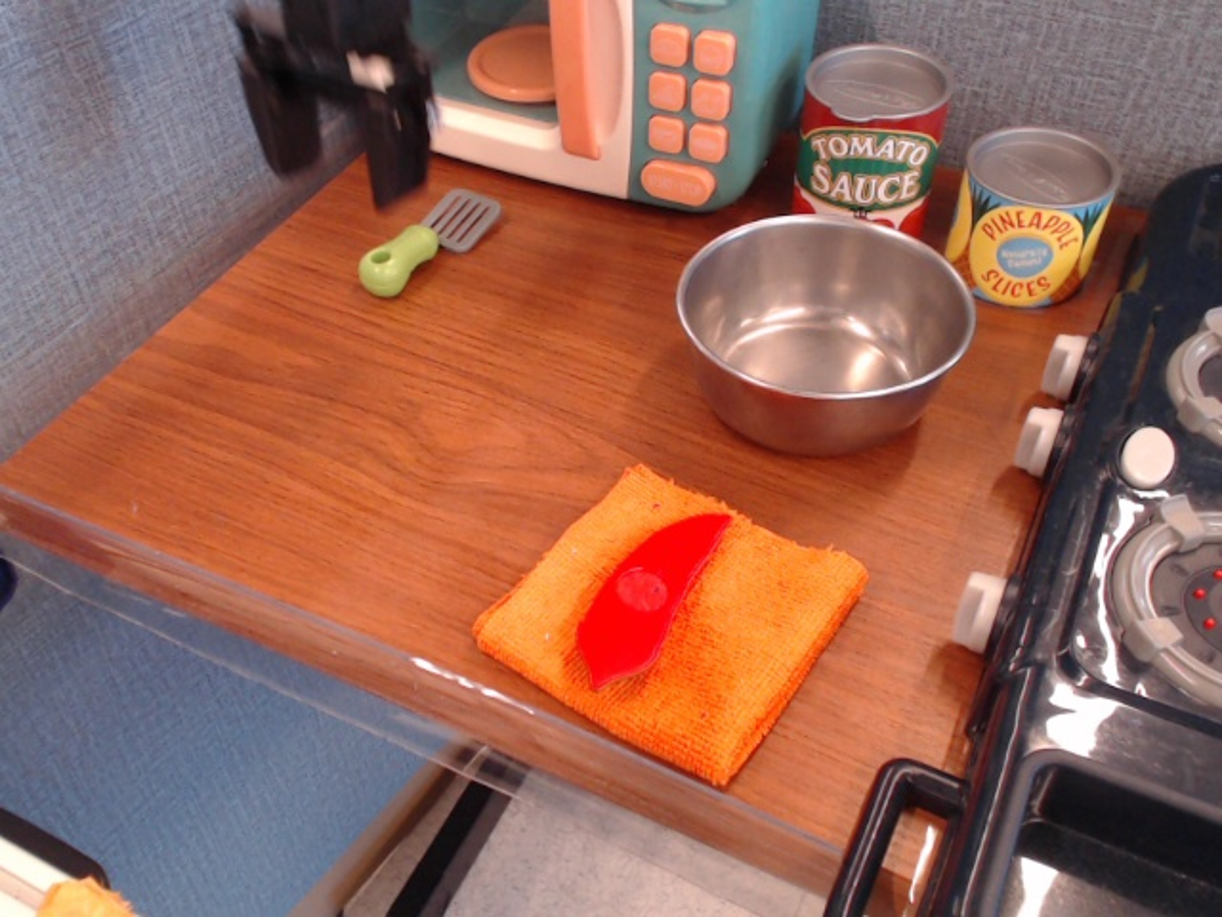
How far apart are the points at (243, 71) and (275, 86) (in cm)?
1.4
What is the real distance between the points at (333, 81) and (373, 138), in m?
0.033
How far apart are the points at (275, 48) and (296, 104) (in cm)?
2.6
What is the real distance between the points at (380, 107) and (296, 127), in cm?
7.3
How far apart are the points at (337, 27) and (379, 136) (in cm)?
4.2
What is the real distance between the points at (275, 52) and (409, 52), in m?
0.074
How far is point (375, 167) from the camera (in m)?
0.467
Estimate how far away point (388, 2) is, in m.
0.463
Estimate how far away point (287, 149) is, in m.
0.502
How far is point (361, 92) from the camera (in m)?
0.462
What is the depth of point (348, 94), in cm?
46.6
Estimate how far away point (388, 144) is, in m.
0.455
